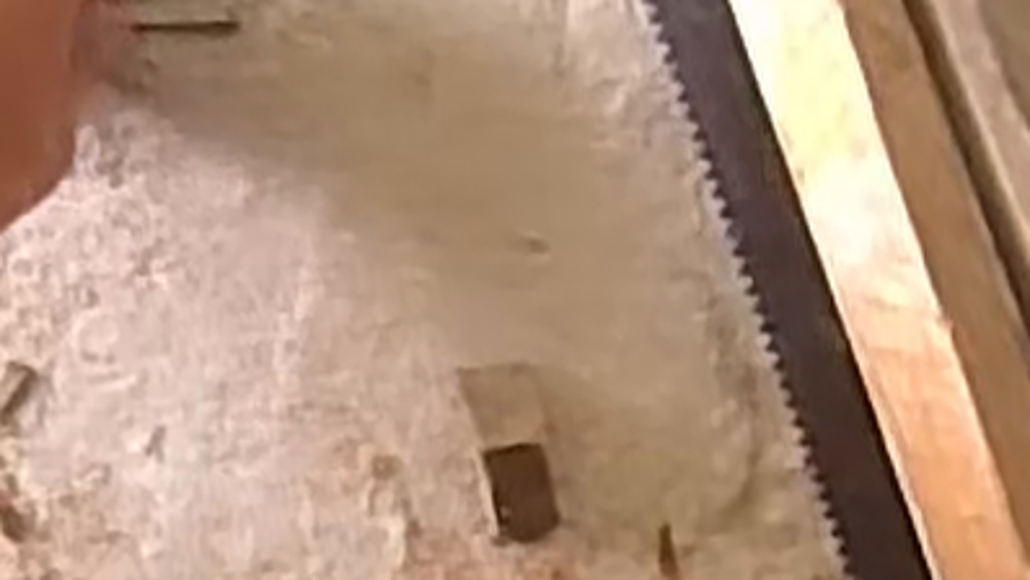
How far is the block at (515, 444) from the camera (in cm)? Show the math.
Edges: (493, 366), (538, 543)
Physical size ~ 4.6 cm
Apparent size = sqrt((538 - 493)**2 + (543 - 366)**2) = 183 px
Focal length ~ 1930 px
Distance from the camera = focal length * physical size / apparent size = 1930 * 4.6 / 183 = 48.5 cm
